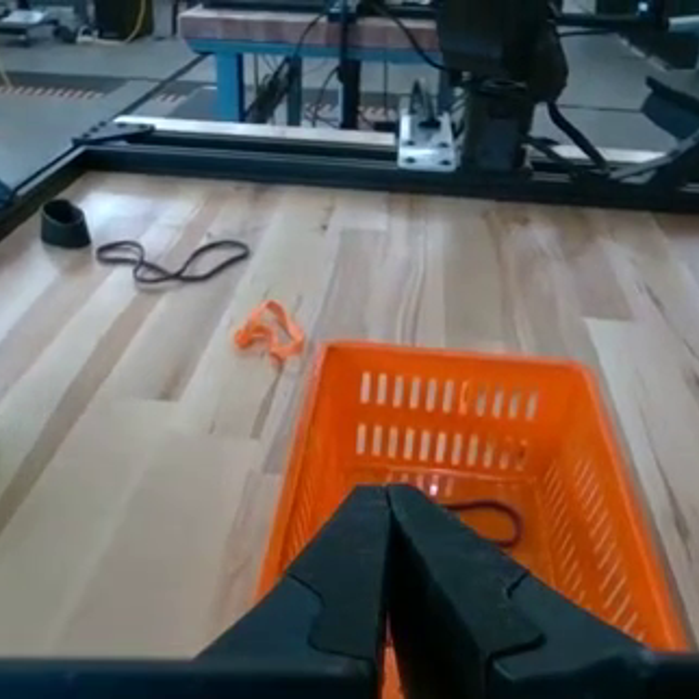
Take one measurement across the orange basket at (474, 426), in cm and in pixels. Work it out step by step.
Actual size ≈ 11.2 cm
Edges: (288, 462), (637, 508)
Size in the image = √((637 - 288)² + (508 - 462)²) = 352 px
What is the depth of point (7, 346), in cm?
39.5
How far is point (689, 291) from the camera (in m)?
0.474
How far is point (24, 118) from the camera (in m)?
3.743
